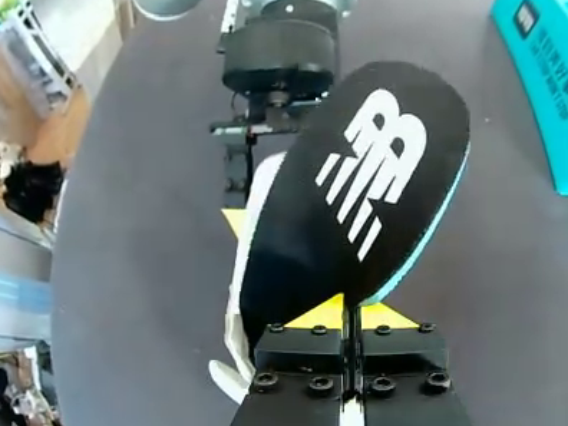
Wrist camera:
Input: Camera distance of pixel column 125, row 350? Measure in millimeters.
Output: About 273mm
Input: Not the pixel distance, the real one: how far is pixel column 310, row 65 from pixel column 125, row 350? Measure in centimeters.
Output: About 32.2cm
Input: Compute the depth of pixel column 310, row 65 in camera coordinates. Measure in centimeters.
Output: About 14.1cm
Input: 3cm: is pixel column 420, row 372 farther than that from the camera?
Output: Yes
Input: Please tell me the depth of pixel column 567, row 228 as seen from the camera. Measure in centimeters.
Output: About 24.2cm
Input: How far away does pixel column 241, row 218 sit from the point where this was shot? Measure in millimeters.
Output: About 232mm
